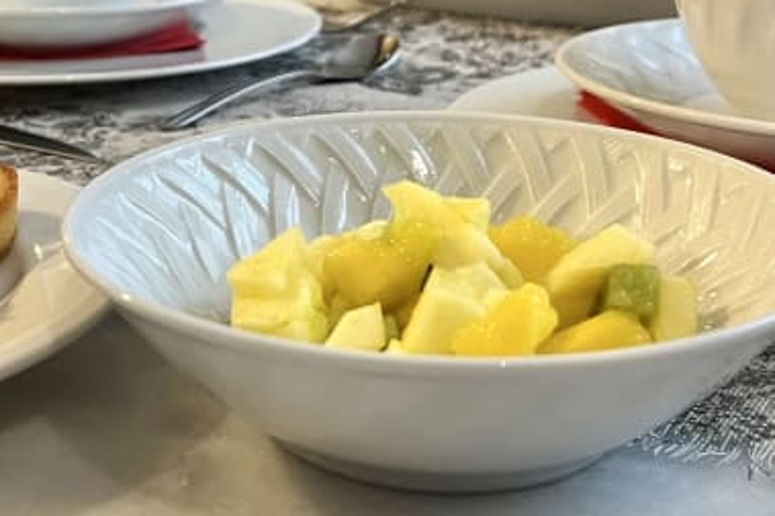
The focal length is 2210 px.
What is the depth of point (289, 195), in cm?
70.1
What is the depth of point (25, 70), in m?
0.930
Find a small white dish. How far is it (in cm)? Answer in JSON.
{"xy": [66, 64], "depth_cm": 95.0}
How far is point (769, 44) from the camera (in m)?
0.764
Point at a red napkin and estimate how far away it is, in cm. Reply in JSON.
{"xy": [101, 50], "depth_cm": 97.8}
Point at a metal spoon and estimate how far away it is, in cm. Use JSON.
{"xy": [309, 68], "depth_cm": 95.9}
